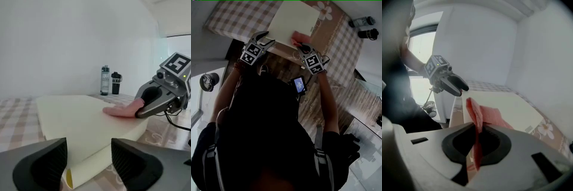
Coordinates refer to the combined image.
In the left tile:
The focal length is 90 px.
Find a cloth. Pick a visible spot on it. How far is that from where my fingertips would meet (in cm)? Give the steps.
Where the fingertips would meet: at (97, 134), depth: about 11.0 cm
Cloth: at (119, 110), depth: about 20.8 cm
Forward = object depth - fingertip depth = 20.8 - 11.0 = 9.8 cm
Right of the fingertips: about 5.9 cm
Down from the fingertips: about -1.2 cm
Straight-line distance = sqrt(forward^2 + right^2 + down^2) = sqrt(9.8^2 + 5.9^2 + (-1.2)^2) = 11.5 cm
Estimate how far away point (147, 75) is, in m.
1.382
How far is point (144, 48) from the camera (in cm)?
124.4
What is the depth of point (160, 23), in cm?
169.7
